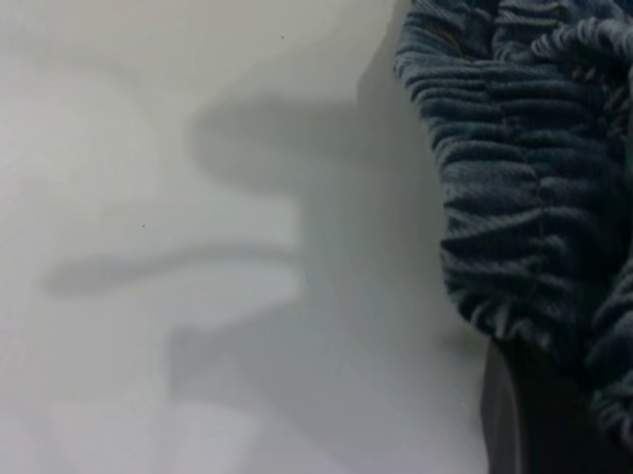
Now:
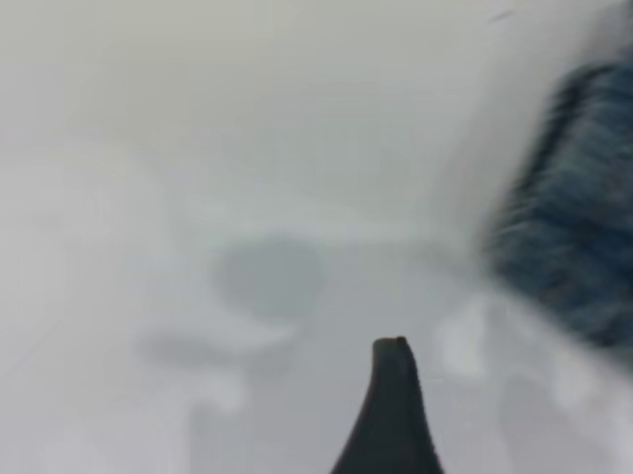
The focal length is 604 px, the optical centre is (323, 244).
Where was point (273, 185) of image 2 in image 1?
out of view
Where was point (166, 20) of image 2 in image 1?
out of view
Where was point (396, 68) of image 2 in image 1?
out of view
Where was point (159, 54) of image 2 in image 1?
out of view
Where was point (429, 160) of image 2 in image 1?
out of view
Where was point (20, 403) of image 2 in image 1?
out of view
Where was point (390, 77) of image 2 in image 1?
out of view
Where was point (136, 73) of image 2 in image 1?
out of view
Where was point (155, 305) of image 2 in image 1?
out of view
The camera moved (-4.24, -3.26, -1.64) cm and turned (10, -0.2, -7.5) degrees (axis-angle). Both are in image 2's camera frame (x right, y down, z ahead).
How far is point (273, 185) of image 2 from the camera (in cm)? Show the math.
In image 1: out of view, so can't triangulate
Depth by eye ≈ 21.1 cm
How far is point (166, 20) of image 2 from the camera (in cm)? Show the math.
In image 1: out of view, so can't triangulate
Depth by eye ≈ 21.6 cm
